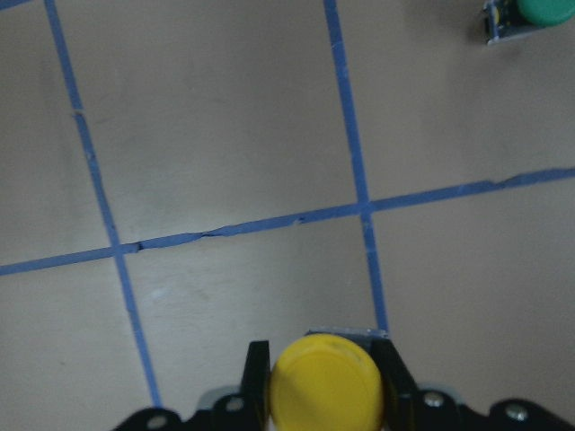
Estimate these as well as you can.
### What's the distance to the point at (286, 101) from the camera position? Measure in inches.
Somewhere near 13.9 in.

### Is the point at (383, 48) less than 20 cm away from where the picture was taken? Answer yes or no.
No

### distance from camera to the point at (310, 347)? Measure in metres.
Roughly 0.140 m from the viewpoint.

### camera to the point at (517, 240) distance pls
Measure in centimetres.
The camera is 35.2 cm from the point at (517, 240).

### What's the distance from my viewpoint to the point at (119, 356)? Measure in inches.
It's 16.9 in away.

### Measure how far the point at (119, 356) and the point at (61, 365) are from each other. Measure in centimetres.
They're about 6.8 cm apart.

